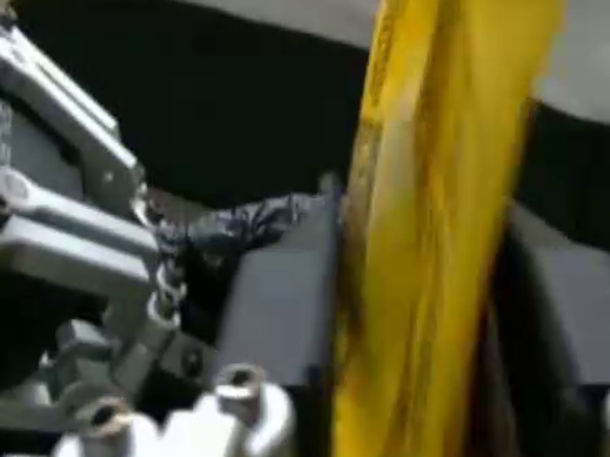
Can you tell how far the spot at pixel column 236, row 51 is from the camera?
18.8 in
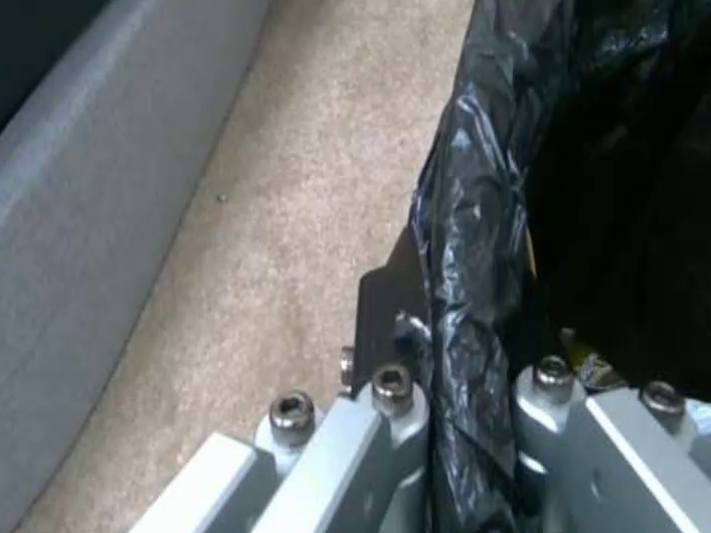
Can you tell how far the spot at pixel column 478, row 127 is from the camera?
4.5 in
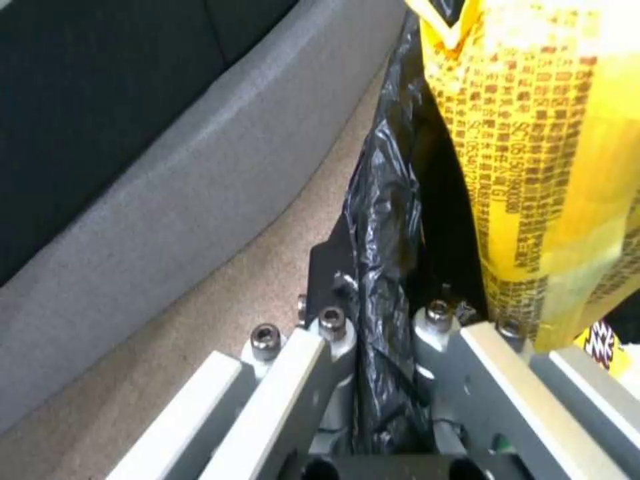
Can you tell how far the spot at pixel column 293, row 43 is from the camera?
15.3 in
